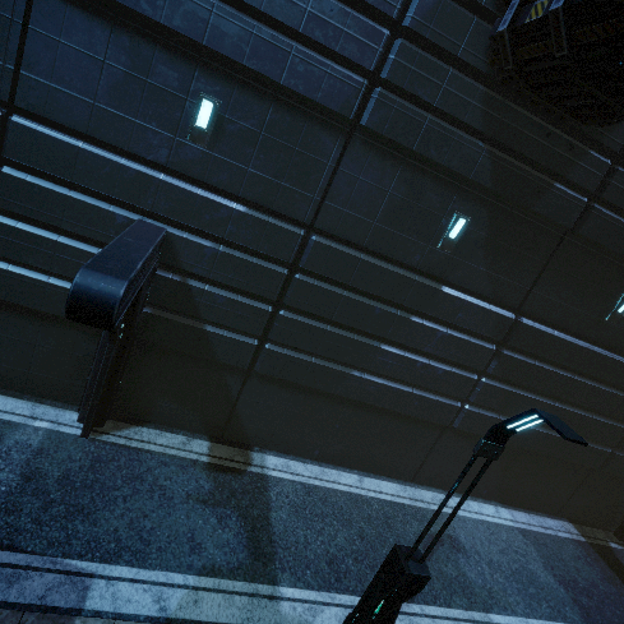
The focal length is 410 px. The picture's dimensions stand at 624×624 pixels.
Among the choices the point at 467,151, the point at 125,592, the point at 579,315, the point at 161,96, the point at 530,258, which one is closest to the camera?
the point at 125,592

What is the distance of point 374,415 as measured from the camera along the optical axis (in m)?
11.4

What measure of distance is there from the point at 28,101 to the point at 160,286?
159 inches

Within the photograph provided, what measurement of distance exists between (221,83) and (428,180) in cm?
475

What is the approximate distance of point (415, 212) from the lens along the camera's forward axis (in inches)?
365

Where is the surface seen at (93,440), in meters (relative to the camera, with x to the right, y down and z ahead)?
(-4.85, 2.86, 9.05)

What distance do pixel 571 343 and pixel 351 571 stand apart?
8139mm

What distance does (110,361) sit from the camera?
841cm

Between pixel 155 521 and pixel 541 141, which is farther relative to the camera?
pixel 541 141

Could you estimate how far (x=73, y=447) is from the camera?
868 centimetres

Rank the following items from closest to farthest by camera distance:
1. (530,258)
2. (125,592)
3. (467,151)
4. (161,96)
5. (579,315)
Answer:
(125,592)
(161,96)
(467,151)
(530,258)
(579,315)

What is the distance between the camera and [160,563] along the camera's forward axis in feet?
23.9

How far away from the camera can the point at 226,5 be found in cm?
702

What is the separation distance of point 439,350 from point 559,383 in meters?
4.05

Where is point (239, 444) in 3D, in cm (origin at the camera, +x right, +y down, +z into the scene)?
(-195, 353, 1095)

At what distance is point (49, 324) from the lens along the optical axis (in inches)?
347

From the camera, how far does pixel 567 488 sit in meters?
14.0

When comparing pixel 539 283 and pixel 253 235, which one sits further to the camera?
pixel 539 283

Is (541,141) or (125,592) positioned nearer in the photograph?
(125,592)

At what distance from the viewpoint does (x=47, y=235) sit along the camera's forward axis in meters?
7.93

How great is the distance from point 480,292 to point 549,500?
8.60m

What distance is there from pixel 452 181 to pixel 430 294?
2.62 meters

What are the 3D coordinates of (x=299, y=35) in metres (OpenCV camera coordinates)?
(-0.24, -5.10, 7.38)
